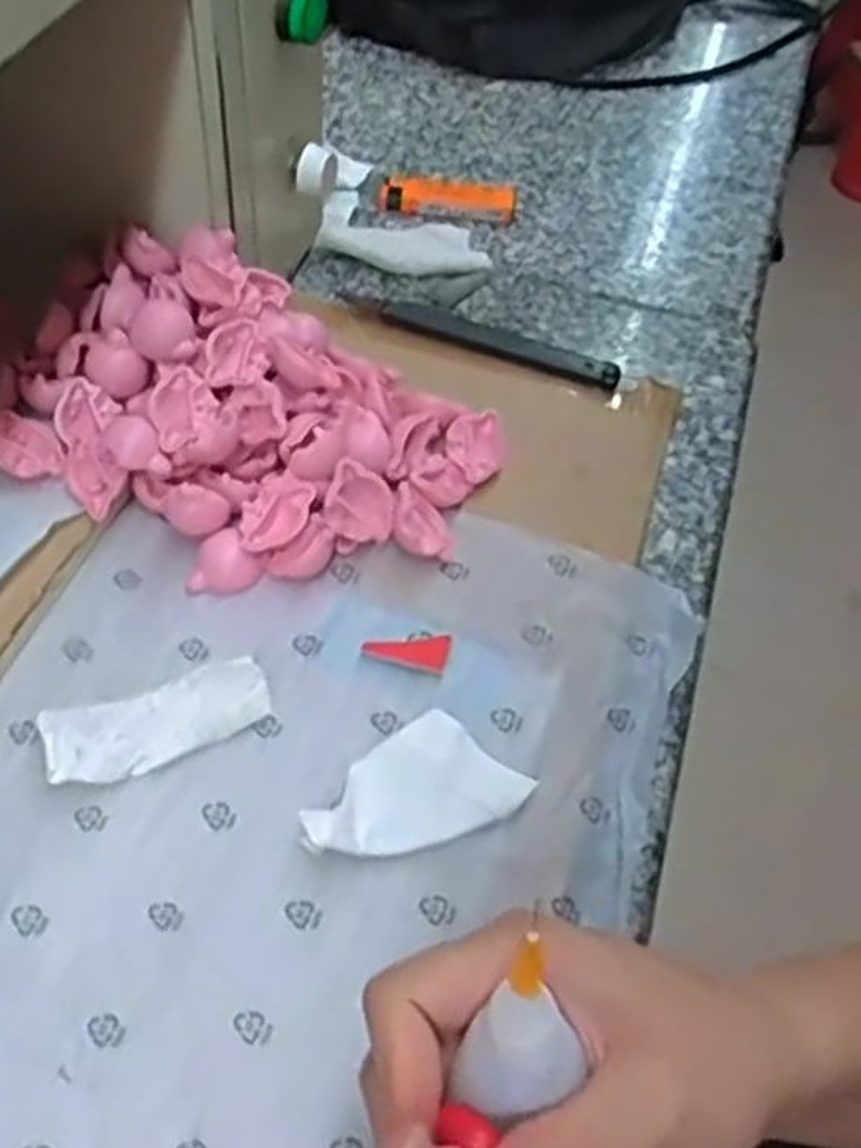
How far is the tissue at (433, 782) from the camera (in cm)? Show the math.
Edge pixels: (310, 847), (474, 739)
Real size ≈ 7.0 cm
Size in the image = √((474 - 310)² + (847 - 739)²) = 196 px
Focal length ≈ 1040 px
Depth = focal length · real size / size in the image = 1040 · 7.0 / 196 = 37.1 cm
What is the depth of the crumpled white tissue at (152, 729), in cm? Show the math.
Edge pixels: (44, 758), (268, 691)
Real size ≈ 8.6 cm
Size in the image = √((268 - 44)² + (758 - 691)²) = 234 px
Depth = focal length · real size / size in the image = 1040 · 8.6 / 234 = 38.2 cm
